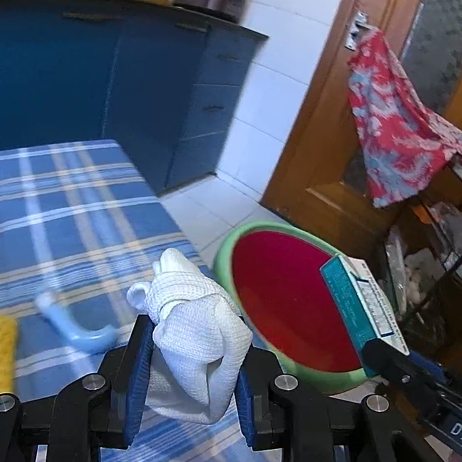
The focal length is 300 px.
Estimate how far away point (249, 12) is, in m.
1.066
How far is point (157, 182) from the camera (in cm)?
122.1
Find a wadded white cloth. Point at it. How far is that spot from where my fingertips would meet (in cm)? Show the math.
Where the fingertips would meet: pixel (192, 324), depth ≈ 13.1 cm
Wadded white cloth: pixel (201, 338), depth ≈ 8.6 cm
Forward = object depth - fingertip depth = 8.6 - 13.1 = -4.5 cm
Right of the fingertips ≈ 0.3 cm
Down from the fingertips ≈ -0.7 cm
Distance = √(forward² + right² + down²) = √((-4.5)² + 0.3² + (-0.7)²) = 4.6 cm
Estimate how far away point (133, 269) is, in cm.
27.1
